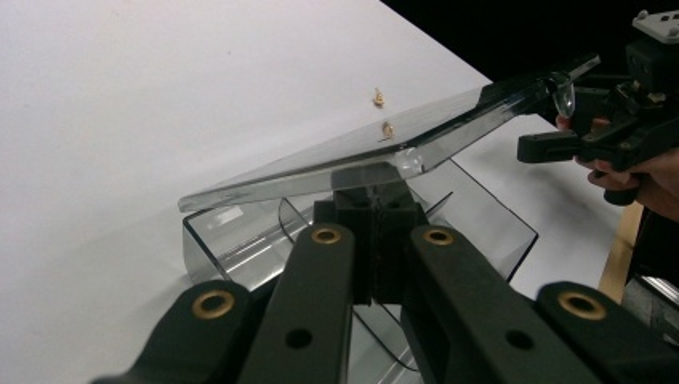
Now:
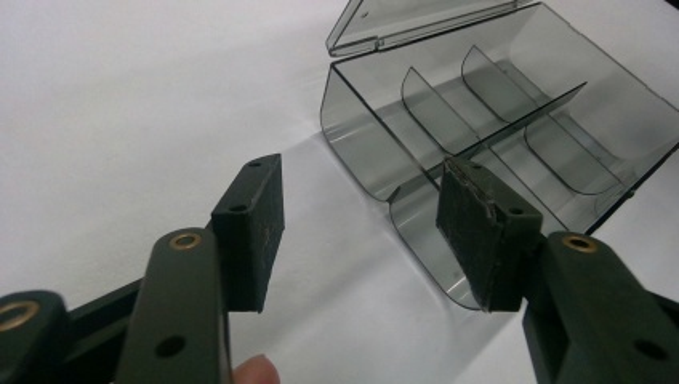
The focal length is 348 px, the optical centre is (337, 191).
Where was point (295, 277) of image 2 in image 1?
out of view
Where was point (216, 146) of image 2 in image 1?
[57, 310]
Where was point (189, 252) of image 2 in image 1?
on the gripper
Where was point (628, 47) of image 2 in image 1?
[493, 143]
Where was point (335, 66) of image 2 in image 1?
[188, 221]
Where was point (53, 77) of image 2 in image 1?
out of view
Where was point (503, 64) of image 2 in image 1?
hidden
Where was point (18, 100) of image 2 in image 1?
out of view
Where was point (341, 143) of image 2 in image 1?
hidden
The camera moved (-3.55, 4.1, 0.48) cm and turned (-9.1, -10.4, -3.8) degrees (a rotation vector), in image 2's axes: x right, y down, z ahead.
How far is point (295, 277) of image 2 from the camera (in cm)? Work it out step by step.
Match in image 1: out of view, so can't triangulate
Depth by eye ≈ 14.7 cm
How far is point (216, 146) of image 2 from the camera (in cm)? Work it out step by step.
Match in image 1: (57, 310)
Lens distortion: small
Without the rotation = (57, 310) rotated by (9.1, 10.4, 3.8) degrees = (151, 227)
Shift in y = 227 - 146 = 81 px
Pixels from centre = 227 - 191 = 36 px
Depth = (focal length × move down - pixels from centre × move ahead) / shift = (348 × 4.1 - 36 × 0.48) / 81 = (1426.8 - 17.28) / 81 = 1409.52 / 81 = 17.4 cm
